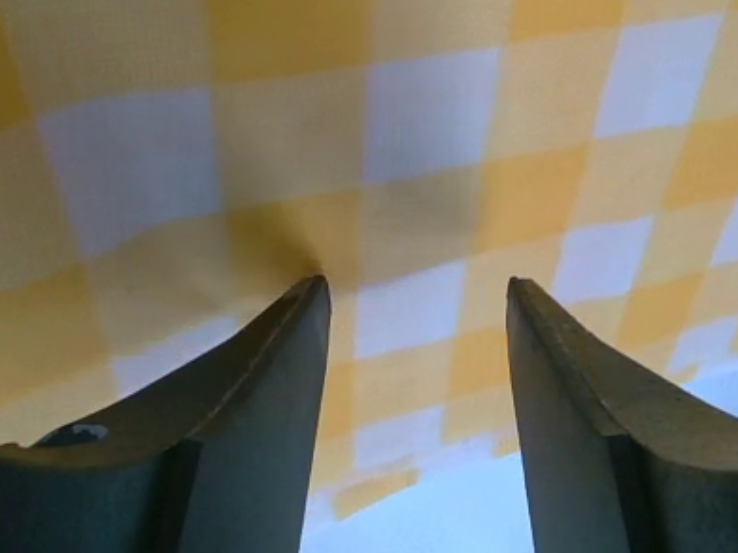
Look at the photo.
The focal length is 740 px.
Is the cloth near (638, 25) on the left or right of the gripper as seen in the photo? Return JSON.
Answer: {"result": "right"}
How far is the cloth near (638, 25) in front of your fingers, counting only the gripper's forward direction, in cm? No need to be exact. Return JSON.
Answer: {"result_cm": 3}
